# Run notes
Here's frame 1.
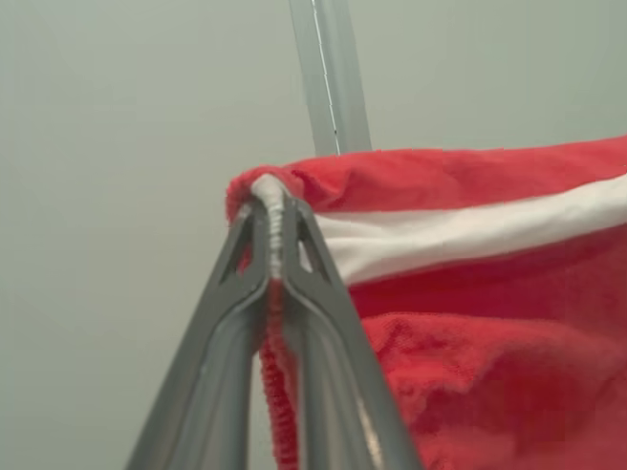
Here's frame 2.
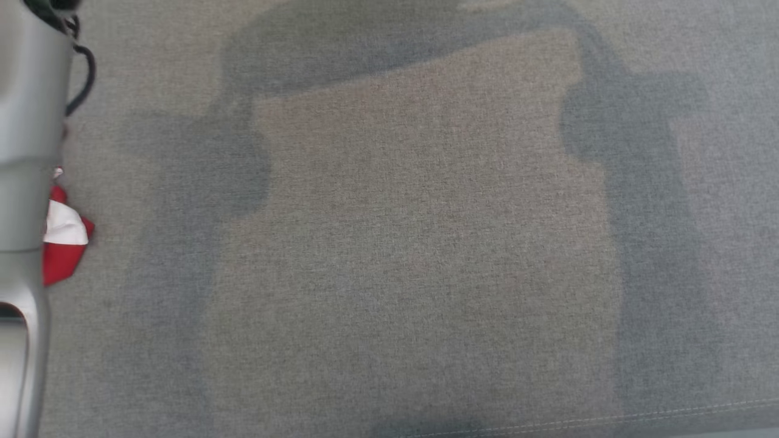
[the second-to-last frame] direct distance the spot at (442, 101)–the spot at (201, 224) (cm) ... 34
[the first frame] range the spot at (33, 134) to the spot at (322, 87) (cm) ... 31
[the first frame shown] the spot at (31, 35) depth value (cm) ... 40
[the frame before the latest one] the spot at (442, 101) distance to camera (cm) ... 60
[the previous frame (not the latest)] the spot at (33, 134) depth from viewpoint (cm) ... 41
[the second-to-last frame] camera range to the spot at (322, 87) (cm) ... 54
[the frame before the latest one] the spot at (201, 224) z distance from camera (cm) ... 48
